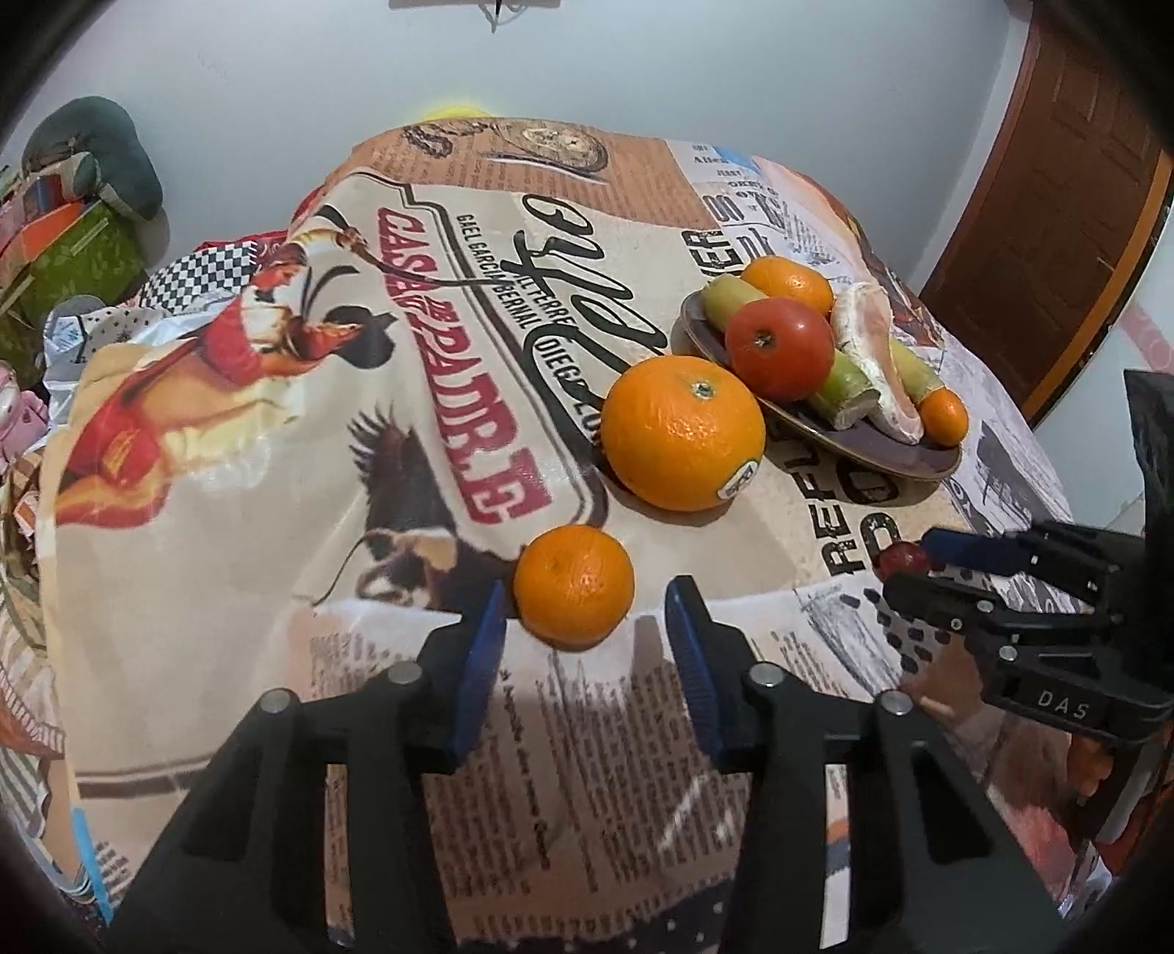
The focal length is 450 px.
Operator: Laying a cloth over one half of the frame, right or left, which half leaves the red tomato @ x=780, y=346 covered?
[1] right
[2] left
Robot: 1
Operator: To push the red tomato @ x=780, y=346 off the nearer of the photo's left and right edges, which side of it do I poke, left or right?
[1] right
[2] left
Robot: 2
